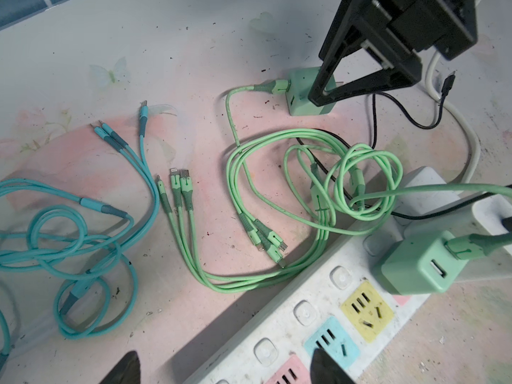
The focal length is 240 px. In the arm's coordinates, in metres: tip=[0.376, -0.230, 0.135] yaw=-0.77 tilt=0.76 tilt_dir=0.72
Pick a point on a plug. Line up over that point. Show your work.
Plug: pixel (419, 267)
Where the gripper would land: (209, 326)
Error right in the picture ~ 0.137 m
Error up in the picture ~ 0.040 m
Picture right, in the arm's axes = (cos(yaw), sin(yaw)) = (cos(-0.77), sin(-0.77)) = (0.718, -0.696)
Picture up, in the arm's axes = (-sin(yaw), cos(yaw)) = (0.696, 0.718)
Move = error right * picture right + error up * picture up = 0.137 * (0.718, -0.696) + 0.040 * (0.696, 0.718) = (0.126, -0.067) m
Target = tip + move = (0.376, -0.230) + (0.126, -0.067) = (0.502, -0.297) m
Length of the move = sqrt(0.126**2 + (-0.067)**2) = 0.143 m
Lined up to begin with (within 0.02 m)? 0.143 >= 0.02, so no
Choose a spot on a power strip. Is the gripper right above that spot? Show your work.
Power strip: pixel (334, 311)
Where the gripper would land: (209, 326)
Error right in the picture ~ 0.098 m
Error up in the picture ~ 0.012 m
Picture right, in the arm's axes = (cos(yaw), sin(yaw)) = (cos(-0.77), sin(-0.77)) = (0.718, -0.696)
Picture up, in the arm's axes = (-sin(yaw), cos(yaw)) = (0.696, 0.718)
Move = error right * picture right + error up * picture up = 0.098 * (0.718, -0.696) + 0.012 * (0.696, 0.718) = (0.079, -0.060) m
Target = tip + move = (0.376, -0.230) + (0.079, -0.060) = (0.455, -0.290) m
Length of the move = sqrt(0.079**2 + (-0.060)**2) = 0.099 m
Lined up (within 0.02 m)? 0.099 >= 0.02, so no
